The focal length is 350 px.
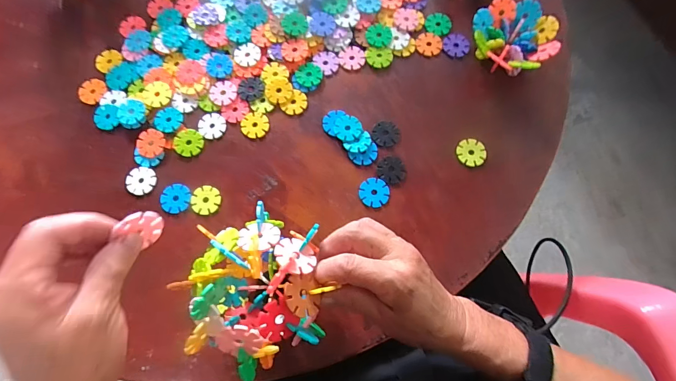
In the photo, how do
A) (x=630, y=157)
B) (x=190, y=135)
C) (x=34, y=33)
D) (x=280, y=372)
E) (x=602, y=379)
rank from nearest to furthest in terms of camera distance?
(x=602, y=379) < (x=280, y=372) < (x=190, y=135) < (x=34, y=33) < (x=630, y=157)

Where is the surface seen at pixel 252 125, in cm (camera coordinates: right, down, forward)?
(-9.8, -7.4, 39.8)

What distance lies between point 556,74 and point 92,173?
53.5cm

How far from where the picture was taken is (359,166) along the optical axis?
38.3cm

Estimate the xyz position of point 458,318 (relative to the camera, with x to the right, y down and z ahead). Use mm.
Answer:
(93, 98, 267)

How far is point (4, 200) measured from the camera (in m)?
0.376

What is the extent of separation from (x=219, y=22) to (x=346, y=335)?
0.385 meters

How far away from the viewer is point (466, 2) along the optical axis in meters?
0.437

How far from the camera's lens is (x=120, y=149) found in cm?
39.3

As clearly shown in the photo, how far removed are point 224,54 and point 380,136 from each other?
0.214 m

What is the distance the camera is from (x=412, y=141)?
38.9 centimetres

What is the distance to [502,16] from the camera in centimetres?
39.5

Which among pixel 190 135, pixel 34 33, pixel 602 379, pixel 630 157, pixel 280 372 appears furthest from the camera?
pixel 630 157

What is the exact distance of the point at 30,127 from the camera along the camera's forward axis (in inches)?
15.90

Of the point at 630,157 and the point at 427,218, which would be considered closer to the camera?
the point at 427,218

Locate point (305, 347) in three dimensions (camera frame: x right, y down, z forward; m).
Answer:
(-0.031, 0.149, 0.331)

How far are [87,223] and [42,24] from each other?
40.3 centimetres

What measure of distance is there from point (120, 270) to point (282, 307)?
105mm

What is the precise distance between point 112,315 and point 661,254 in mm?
1060

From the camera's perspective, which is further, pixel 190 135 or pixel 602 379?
pixel 190 135

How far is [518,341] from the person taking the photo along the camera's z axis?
0.897 ft

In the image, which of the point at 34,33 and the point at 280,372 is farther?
the point at 34,33

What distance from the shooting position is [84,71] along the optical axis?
0.419m
